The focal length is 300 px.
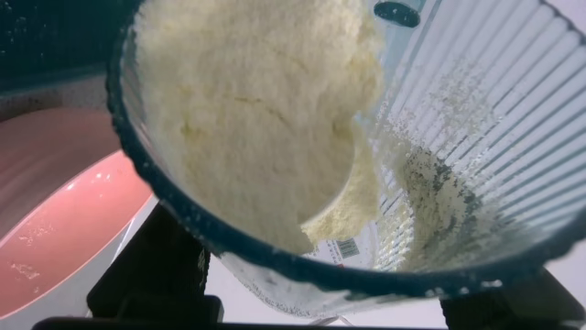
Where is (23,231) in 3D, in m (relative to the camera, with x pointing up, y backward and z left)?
(-0.046, -0.213, 0.194)

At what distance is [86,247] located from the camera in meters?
0.251

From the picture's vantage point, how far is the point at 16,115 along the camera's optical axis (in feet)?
0.536

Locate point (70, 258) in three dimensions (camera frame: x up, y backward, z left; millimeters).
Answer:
(-73, -240, 180)

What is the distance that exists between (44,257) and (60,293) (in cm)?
9.4

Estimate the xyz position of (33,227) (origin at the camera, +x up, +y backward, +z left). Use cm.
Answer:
(-4.5, -22.0, 19.3)

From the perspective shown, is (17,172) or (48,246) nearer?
(17,172)

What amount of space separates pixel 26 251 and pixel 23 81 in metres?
0.132

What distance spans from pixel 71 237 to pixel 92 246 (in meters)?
0.017

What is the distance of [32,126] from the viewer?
0.158m

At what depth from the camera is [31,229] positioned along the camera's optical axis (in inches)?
8.61

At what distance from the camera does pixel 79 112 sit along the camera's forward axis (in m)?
0.182

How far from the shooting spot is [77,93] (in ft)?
0.632

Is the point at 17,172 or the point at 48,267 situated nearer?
the point at 17,172

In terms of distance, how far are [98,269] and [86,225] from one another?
3.10 inches

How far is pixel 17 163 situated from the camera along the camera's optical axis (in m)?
0.141

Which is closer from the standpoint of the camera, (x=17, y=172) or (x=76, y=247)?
(x=17, y=172)

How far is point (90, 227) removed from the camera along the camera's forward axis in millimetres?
253

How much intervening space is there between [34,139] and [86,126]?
0.026 metres

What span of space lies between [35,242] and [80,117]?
0.116m

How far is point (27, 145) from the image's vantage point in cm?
14.8
